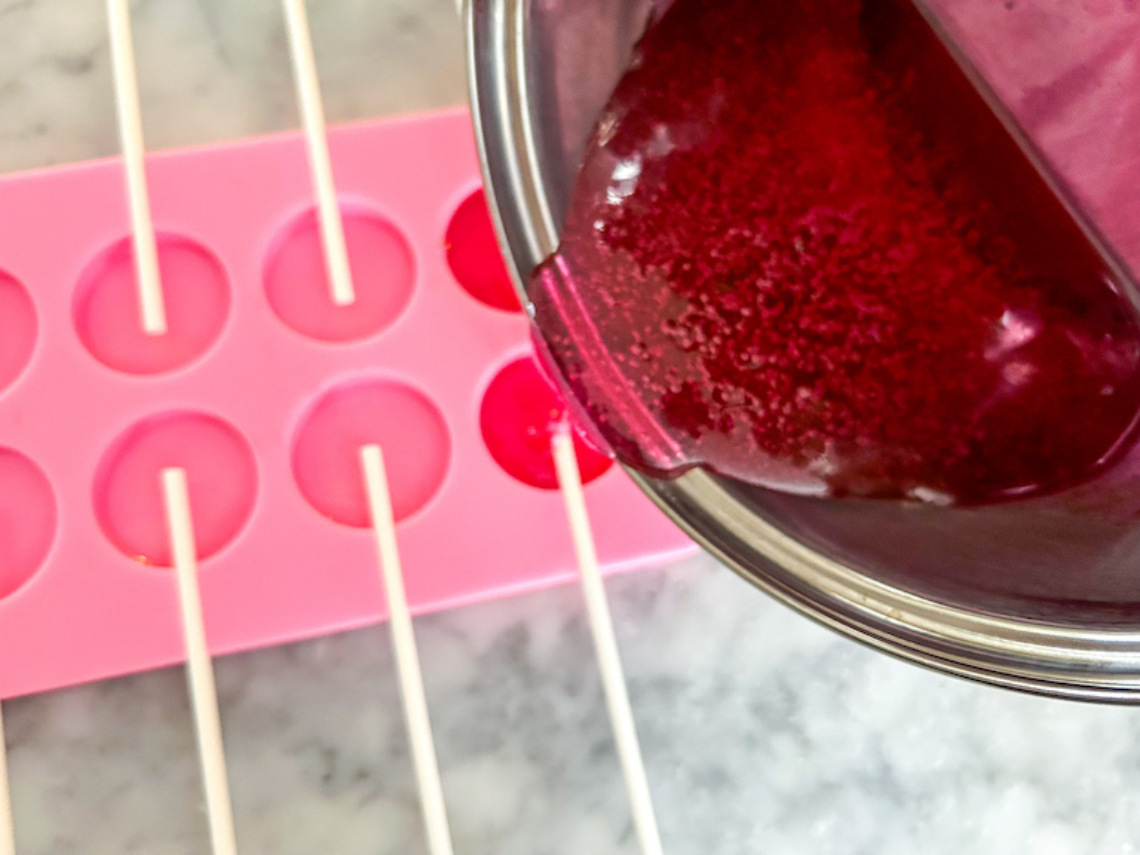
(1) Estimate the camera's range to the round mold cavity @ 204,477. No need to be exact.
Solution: ~237 mm.
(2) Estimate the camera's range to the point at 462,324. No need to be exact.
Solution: ~238 mm.
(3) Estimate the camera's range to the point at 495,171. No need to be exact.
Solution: ~185 mm.
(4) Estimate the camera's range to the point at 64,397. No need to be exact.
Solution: ~230 mm.
